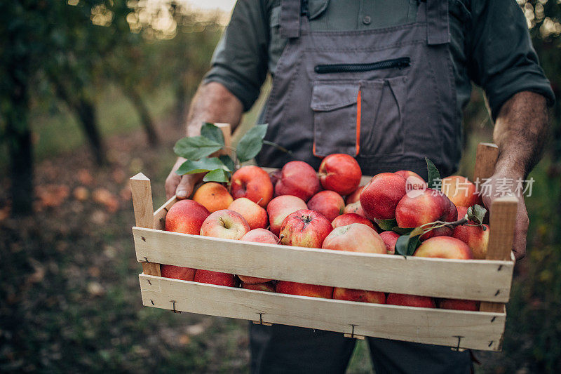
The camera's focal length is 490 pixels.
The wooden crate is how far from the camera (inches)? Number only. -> 24.5
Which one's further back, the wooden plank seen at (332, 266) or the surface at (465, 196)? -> surface at (465, 196)
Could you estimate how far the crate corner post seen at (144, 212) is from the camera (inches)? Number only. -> 27.0
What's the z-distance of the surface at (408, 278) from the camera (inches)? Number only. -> 23.7
